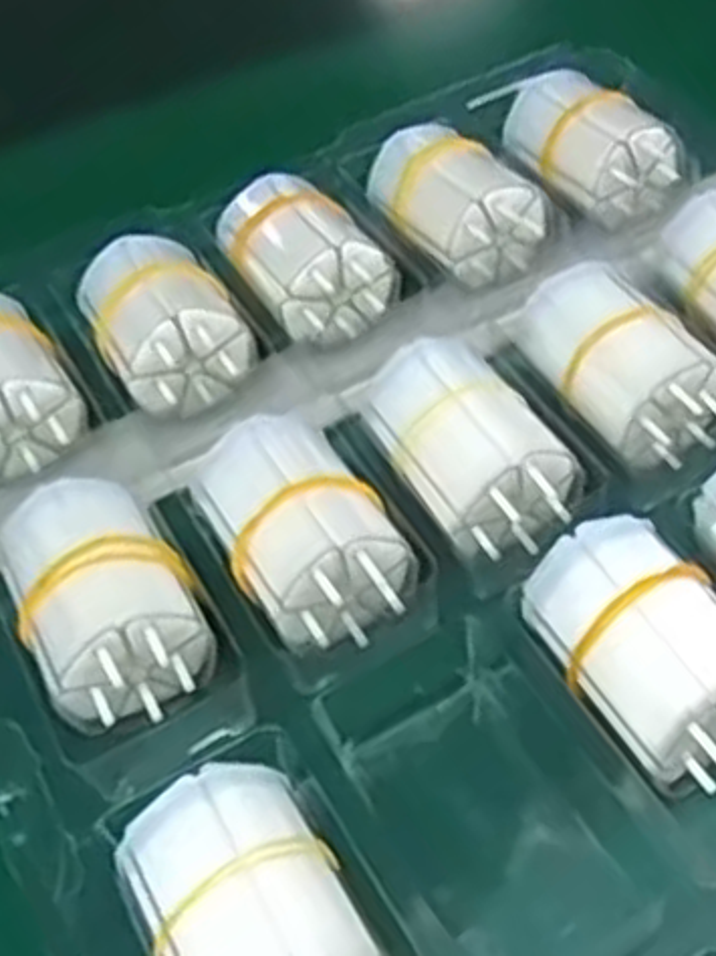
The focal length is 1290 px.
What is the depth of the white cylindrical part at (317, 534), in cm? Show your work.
Opposite edges: (212, 449), (367, 643)
Actual size ≈ 6.4 cm
Size in the image = sqrt((367 - 212)^2 + (643 - 449)^2) = 248 px
Distance from the camera = focal length * actual size / size in the image = 1290 * 6.4 / 248 = 33.3 cm
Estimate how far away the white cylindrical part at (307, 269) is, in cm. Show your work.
Opposite edges: (247, 185), (367, 329)
Actual size ≈ 6.0 cm
Size in the image = sqrt((367 - 247)^2 + (329 - 185)^2) = 187 px
Distance from the camera = focal length * actual size / size in the image = 1290 * 6.0 / 187 = 41.4 cm
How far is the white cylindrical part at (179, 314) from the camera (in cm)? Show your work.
Opposite edges: (106, 245), (222, 400)
Actual size ≈ 5.9 cm
Size in the image = sqrt((222 - 106)^2 + (400 - 245)^2) = 194 px
Distance from the camera = focal length * actual size / size in the image = 1290 * 5.9 / 194 = 39.2 cm
